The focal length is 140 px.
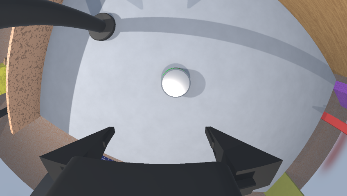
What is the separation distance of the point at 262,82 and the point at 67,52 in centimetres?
69.7

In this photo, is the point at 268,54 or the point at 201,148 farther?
the point at 201,148

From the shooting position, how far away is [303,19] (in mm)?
365

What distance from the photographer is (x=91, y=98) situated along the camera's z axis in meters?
0.439

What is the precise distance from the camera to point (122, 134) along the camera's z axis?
0.483 metres

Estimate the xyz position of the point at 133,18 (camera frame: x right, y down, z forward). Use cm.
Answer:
(-11.9, -23.9, 36.9)

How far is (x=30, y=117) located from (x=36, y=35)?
0.345m

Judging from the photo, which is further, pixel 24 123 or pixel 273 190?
pixel 273 190

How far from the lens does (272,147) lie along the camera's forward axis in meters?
0.535

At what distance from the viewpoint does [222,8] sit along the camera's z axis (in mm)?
364

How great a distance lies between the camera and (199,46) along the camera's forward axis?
402 mm

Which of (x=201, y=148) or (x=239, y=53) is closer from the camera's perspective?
(x=239, y=53)

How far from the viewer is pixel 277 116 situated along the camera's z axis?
485 millimetres

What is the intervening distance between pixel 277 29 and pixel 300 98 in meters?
0.330

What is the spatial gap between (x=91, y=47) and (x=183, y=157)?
1.694 feet

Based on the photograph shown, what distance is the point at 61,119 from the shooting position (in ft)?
1.511

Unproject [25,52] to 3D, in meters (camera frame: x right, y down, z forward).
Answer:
(-0.487, -0.150, 0.267)
